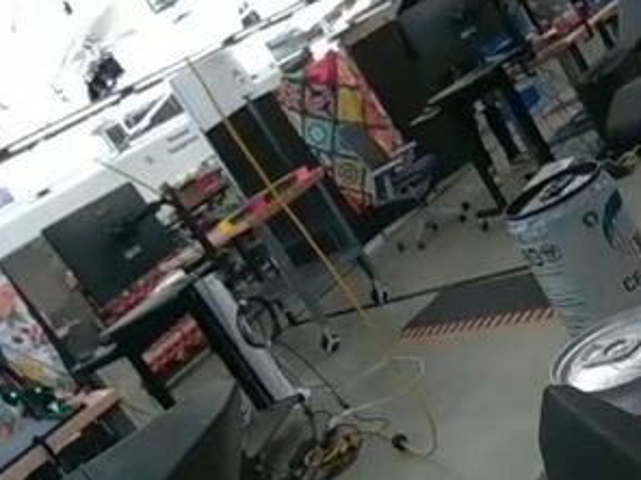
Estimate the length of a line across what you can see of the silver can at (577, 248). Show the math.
Real span ≈ 5.5 cm
Endpoints: (533, 273), (631, 218)
Apparent span = √((631 − 533)² + (273 − 218)²) = 112 px
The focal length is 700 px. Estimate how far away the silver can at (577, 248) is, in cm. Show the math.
Depth = focal length × real span / apparent span = 700 × 5.5 / 112 = 34.4 cm
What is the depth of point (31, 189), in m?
4.49
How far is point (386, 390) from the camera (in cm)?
333.5
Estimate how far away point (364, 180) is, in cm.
532.0
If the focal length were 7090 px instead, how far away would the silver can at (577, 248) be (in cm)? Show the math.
Depth = focal length × real span / apparent span = 7090 × 5.5 / 112 = 348.2 cm
